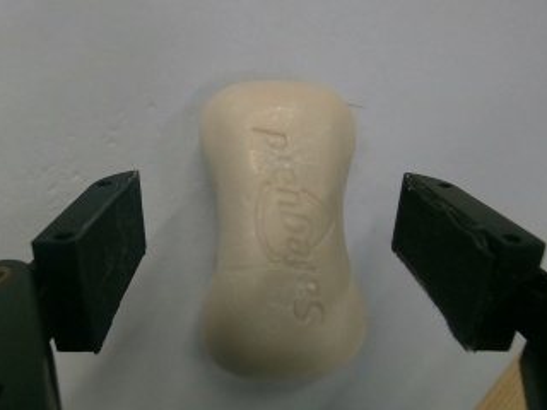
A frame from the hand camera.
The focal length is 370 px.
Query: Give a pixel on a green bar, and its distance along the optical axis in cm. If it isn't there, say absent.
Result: absent
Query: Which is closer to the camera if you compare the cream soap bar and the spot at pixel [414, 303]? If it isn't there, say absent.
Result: cream soap bar
